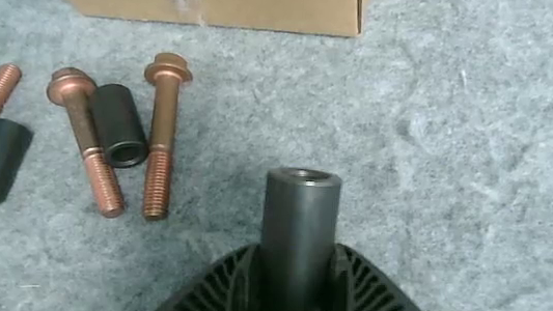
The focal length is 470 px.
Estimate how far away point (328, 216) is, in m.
0.115
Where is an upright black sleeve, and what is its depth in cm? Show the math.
Pixel: (301, 221)
Endpoints: (260, 240), (332, 249)
Size in the image = sqrt((332 - 260)^2 + (249 - 240)^2) = 73 px
True size: about 1.8 cm
Depth = focal length * true size / size in the image = 470 * 1.8 / 73 = 11.6 cm
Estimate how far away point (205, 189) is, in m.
0.192
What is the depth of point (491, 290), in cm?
16.3
